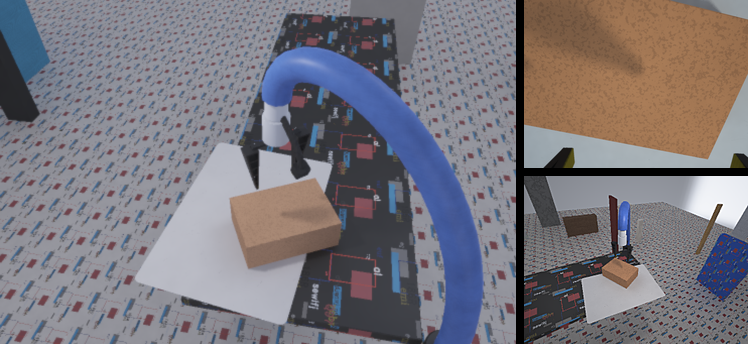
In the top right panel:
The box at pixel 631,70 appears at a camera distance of 7 in.
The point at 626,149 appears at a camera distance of 13 in.
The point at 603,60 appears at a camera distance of 7 in.
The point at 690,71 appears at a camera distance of 7 in.
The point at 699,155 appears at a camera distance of 9 in.
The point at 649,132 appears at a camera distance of 8 in.
